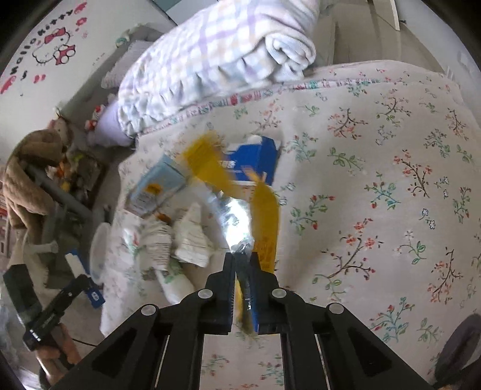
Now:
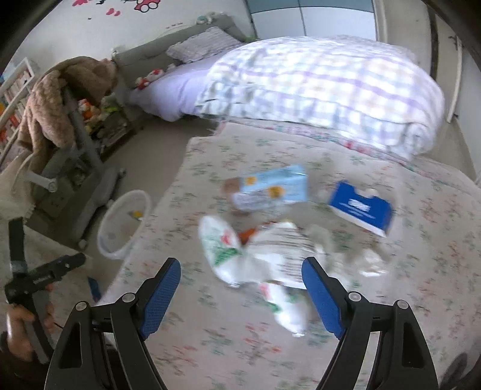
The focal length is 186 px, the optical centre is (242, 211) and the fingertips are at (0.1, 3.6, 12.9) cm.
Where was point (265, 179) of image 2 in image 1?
[141, 182]
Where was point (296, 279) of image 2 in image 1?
[157, 263]
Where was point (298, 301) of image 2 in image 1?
[173, 280]
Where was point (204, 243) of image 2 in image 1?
[129, 249]
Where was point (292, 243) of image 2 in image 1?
[151, 232]
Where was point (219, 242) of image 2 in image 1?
[133, 245]
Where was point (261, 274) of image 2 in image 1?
[147, 263]
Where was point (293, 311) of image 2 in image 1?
[171, 290]
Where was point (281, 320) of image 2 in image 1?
[168, 298]
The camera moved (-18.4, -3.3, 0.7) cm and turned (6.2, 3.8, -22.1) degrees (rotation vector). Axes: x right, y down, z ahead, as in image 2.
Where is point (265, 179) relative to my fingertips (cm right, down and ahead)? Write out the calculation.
Match in image 1: (141, 182)
Lens distortion: too large to triangulate
Depth ~ 24.8 cm
Right of the camera = (x - centre x) * depth / focal length = (265 - 242) * 24.8 / 186 = 3.1 cm
Down from the camera = (y - centre y) * depth / focal length = (179 - 211) * 24.8 / 186 = -4.3 cm
Offset = (right, down, depth) - fingertips = (3.1, -4.3, 24.8) - (0.1, 3.6, 12.9) = (3.0, -7.9, 11.9) cm
Between the fingers? no
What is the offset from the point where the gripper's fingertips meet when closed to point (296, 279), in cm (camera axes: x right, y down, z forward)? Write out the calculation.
Match in image 1: (157, 263)
Lens distortion: too large to triangulate
Depth ~ 17.0 cm
Right of the camera ~ 5.4 cm
Down from the camera ~ 6.8 cm
Offset = (right, down, depth) - fingertips = (5.4, 6.8, 17.0) - (0.1, 3.6, 12.9) = (5.3, 3.2, 4.1) cm
Between the fingers? no
